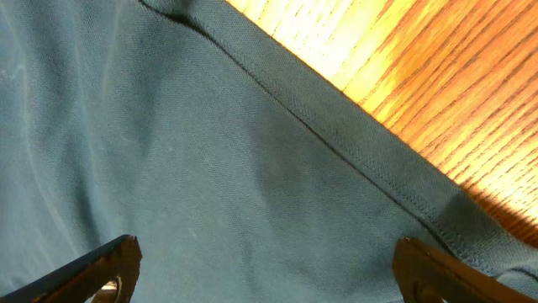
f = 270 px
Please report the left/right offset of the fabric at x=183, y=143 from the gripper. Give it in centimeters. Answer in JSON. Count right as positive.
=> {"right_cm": -5.7}
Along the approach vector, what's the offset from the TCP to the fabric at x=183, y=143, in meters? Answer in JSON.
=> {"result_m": 0.098}
